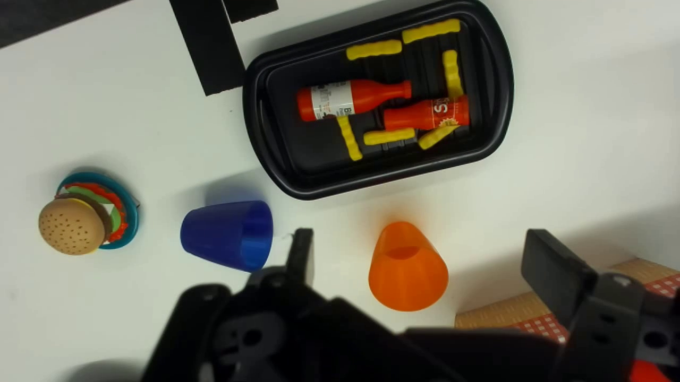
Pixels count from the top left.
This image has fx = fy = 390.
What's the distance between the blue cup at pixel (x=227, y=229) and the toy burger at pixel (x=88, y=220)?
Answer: About 0.148 metres
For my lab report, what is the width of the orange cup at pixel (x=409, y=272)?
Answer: About 0.078 metres
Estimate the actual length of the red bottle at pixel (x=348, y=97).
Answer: About 0.111 metres
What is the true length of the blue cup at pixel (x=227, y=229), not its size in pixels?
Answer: About 0.098 metres
